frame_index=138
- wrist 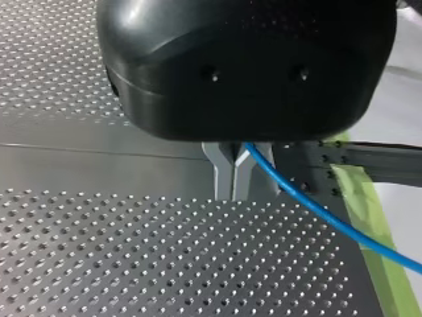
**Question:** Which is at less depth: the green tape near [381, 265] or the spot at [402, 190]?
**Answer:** The green tape near [381, 265].

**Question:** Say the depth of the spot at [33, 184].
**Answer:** 480 mm.

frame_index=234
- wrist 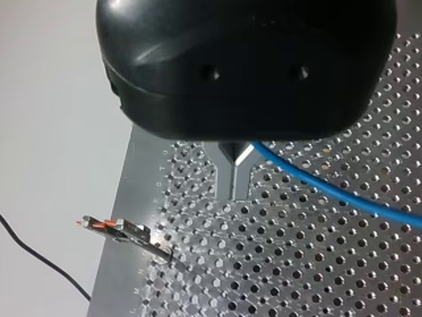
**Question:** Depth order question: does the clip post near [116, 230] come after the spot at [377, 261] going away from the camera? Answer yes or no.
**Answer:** No.

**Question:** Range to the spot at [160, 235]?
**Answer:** 437 mm.

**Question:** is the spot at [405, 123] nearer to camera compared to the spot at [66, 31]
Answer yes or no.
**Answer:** Yes.

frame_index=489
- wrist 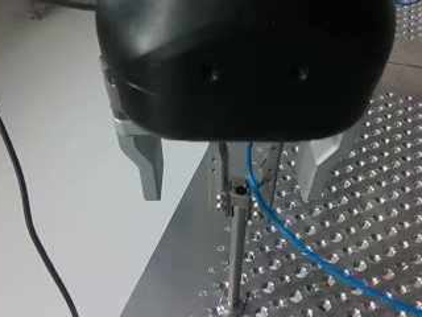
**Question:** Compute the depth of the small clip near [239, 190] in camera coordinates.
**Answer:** 200 mm.

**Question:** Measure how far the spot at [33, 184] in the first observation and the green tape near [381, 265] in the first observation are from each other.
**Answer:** 440 mm.

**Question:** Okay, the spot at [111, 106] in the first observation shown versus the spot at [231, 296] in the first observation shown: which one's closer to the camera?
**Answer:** The spot at [231, 296] in the first observation shown.

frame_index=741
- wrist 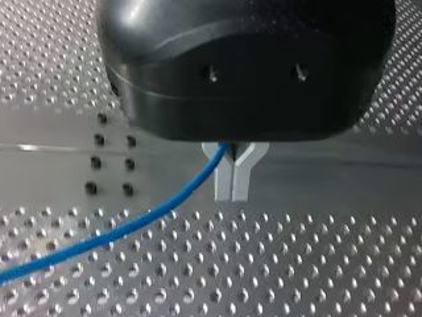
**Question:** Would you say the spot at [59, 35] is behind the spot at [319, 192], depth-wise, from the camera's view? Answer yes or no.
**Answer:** Yes.

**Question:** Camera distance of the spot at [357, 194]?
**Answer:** 381 mm.

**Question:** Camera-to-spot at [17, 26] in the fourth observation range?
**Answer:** 492 mm.

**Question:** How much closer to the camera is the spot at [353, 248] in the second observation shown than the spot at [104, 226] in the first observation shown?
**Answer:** 62 mm.

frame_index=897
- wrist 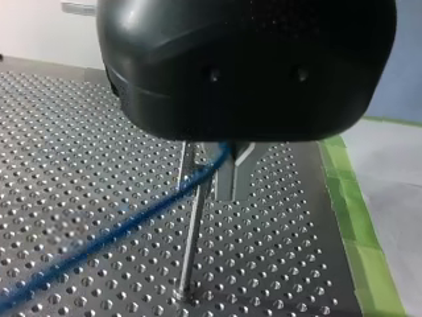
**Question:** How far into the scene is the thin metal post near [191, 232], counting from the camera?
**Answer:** 291 mm.

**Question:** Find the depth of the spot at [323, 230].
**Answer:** 428 mm.

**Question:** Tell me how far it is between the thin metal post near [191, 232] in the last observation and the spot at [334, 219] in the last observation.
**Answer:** 217 mm.

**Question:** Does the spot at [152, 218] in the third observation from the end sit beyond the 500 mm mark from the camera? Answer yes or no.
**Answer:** Yes.

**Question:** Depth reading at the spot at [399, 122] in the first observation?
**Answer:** 685 mm.

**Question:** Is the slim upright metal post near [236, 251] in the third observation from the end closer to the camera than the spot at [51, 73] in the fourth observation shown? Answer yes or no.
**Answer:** Yes.

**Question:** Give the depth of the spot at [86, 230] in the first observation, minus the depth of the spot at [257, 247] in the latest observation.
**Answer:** 67 mm.

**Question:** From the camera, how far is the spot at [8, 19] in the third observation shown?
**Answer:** 2101 mm.

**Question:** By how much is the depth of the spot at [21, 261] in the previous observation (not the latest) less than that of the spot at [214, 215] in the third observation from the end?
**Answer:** 52 mm.

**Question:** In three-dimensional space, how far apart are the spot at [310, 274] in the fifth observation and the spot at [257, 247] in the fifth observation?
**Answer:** 54 mm.

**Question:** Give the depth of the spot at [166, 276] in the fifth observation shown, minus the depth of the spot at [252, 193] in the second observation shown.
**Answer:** -96 mm.

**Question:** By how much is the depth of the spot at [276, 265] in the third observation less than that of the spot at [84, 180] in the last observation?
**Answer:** 130 mm.

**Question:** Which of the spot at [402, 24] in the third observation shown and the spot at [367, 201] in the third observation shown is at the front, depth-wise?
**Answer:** The spot at [367, 201] in the third observation shown.

